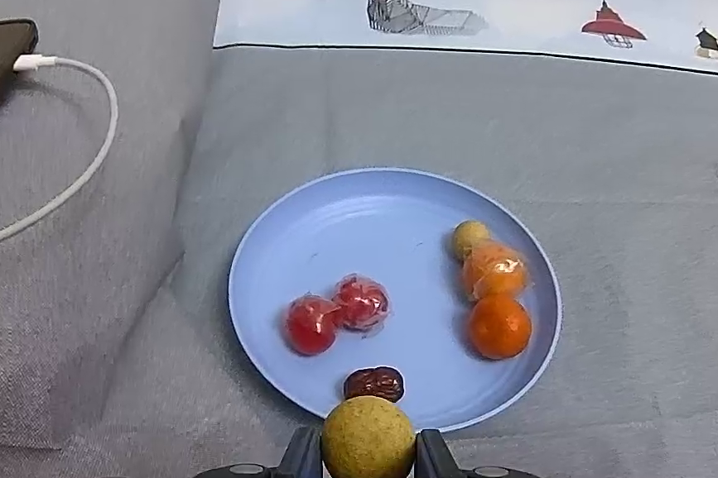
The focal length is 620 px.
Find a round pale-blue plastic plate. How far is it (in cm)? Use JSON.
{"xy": [306, 228], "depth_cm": 40.8}
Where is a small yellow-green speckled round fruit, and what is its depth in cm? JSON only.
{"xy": [368, 446], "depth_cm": 13.6}
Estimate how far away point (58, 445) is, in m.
0.22
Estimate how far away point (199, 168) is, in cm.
45.4
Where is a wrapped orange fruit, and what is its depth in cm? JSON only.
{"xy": [494, 271], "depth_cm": 36.9}
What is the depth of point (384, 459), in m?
0.14
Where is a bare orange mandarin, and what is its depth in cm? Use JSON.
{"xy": [499, 327], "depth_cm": 35.0}
